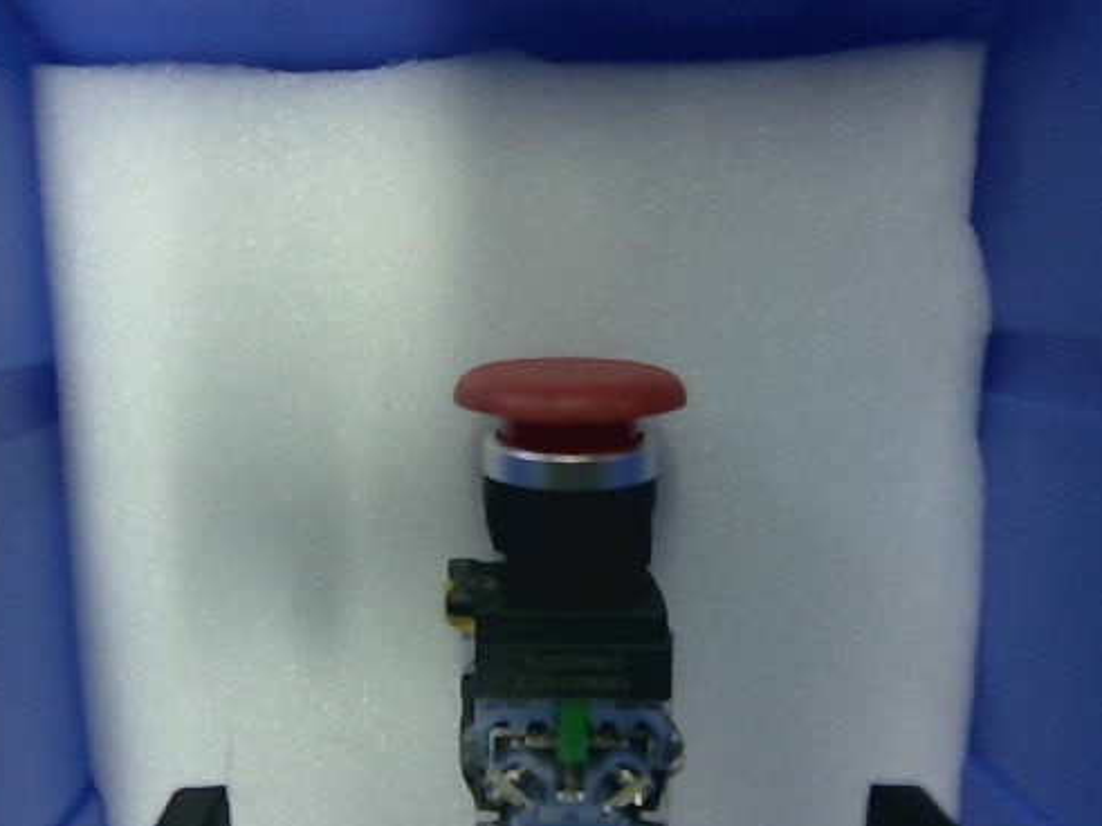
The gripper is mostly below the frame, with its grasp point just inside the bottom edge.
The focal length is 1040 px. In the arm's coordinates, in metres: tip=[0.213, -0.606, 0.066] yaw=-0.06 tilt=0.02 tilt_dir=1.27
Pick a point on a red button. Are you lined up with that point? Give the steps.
Red button: pixel (557, 405)
Where the gripper would land: (551, 768)
Gap right in the image ≈ 0.001 m
Gap up in the image ≈ 0.061 m
Image right, in the arm's axes = (cos(yaw), sin(yaw)) = (cos(-0.06), sin(-0.06)) = (0.998, -0.060)
Image up, in the arm's axes = (-sin(yaw), cos(yaw)) = (0.060, 0.998)
Move = gap right × image right + gap up × image up = 0.001 × (0.998, -0.060) + 0.061 × (0.060, 0.998) = (0.005, 0.061) m
New position = tip + move = (0.213, -0.606) + (0.005, 0.061) = (0.218, -0.545) m
Length of the move = √(0.005² + 0.061²) = 0.061 m
Lined up (within 0.02 m)? 0.061 ≥ 0.02, so no
